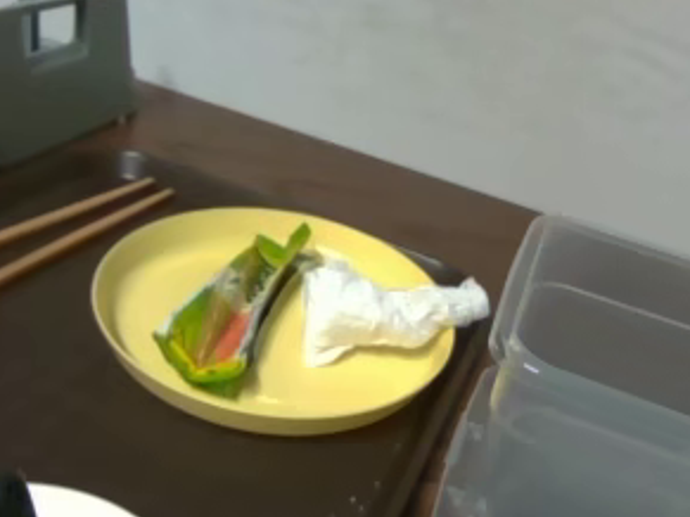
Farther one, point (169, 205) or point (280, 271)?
Point (169, 205).
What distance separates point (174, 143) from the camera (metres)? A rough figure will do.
Roughly 0.60 m.
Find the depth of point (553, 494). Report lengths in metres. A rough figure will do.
Roughly 0.27 m.
